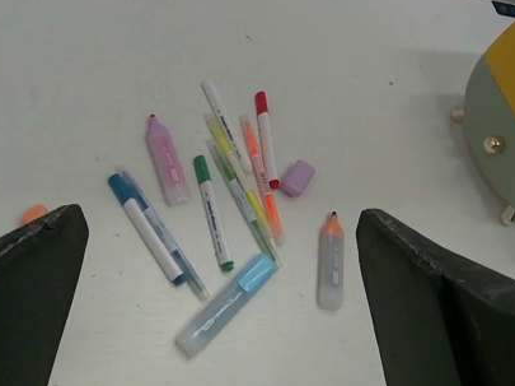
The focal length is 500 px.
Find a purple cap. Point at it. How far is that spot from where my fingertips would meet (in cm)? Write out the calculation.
Where the fingertips would meet: pixel (219, 217), depth ≈ 14.9 cm
Purple cap: pixel (299, 175), depth ≈ 54.1 cm
Ahead = object depth - fingertip depth = 54.1 - 14.9 = 39.2 cm
Right of the fingertips ≈ 7.3 cm
Down from the fingertips ≈ -0.2 cm
Straight-line distance = √(ahead² + right² + down²) = √(39.2² + 7.3² + (-0.2)²) = 39.9 cm
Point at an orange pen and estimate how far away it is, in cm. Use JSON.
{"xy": [253, 147], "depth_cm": 55.6}
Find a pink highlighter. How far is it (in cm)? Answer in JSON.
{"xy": [160, 143], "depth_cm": 51.1}
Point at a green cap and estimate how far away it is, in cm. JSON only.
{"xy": [202, 175], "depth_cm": 51.5}
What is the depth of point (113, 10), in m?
0.589
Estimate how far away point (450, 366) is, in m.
0.085
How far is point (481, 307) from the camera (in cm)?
7.6
